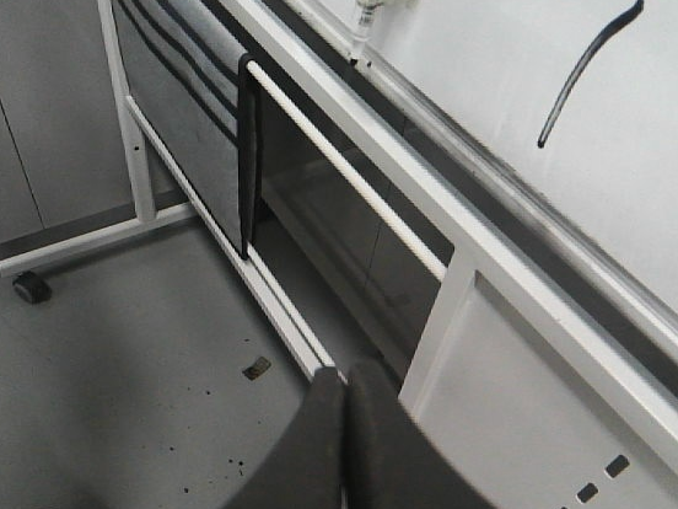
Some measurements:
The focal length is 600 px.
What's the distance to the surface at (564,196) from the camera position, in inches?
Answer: 11.7
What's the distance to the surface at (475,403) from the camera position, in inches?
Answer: 17.4
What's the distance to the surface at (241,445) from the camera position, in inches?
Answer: 42.6
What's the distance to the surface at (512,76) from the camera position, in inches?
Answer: 11.7
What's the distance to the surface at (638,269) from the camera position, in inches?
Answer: 10.8
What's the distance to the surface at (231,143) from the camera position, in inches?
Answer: 25.9
